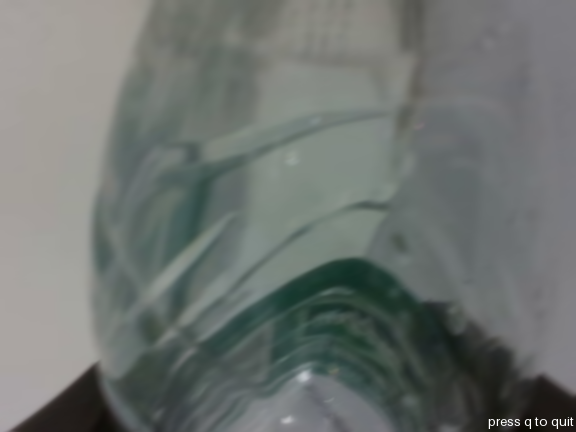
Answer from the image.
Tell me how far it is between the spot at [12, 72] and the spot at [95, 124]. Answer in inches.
Straight line: 1.8 inches.
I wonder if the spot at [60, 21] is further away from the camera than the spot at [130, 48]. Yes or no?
no
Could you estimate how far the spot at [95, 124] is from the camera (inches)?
Looks like 9.0 inches.
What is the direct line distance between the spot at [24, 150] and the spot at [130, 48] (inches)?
Roughly 2.7 inches.
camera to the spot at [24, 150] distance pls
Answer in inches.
Maybe 8.3 inches.
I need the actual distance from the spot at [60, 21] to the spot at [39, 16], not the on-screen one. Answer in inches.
approx 0.3 inches
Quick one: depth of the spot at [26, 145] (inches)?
8.2 inches, roughly.
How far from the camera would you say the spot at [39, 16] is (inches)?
Maybe 7.2 inches.
